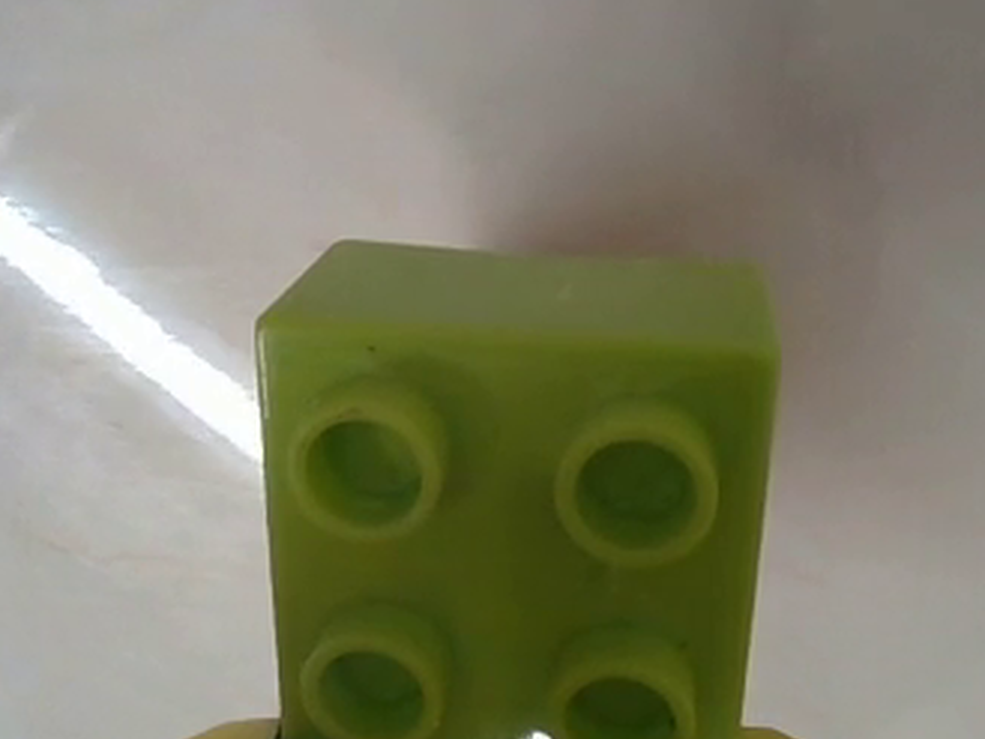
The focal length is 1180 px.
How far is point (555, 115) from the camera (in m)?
0.13
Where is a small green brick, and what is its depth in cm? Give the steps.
Position in the image: (516, 444)
Edge pixels: (280, 657), (744, 685)
Apparent size = √((744 - 280)² + (685 - 657)²) = 465 px
True size ≈ 3.1 cm
Depth = focal length · true size / apparent size = 1180 · 3.1 / 465 = 7.9 cm
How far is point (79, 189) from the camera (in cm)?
14.0
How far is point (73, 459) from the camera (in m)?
0.15
